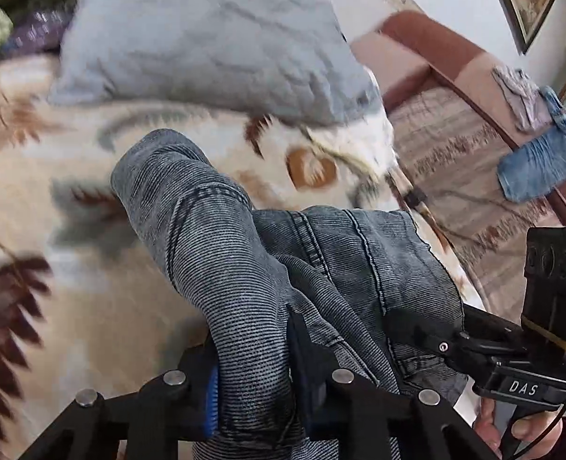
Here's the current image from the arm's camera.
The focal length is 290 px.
- the sofa @ (467, 150) farther than the pillow @ (204, 42) by: 29 centimetres.
- estimated depth of point (457, 352): 13 centimetres.
- point (58, 373) distance from viewpoint: 13 centimetres.
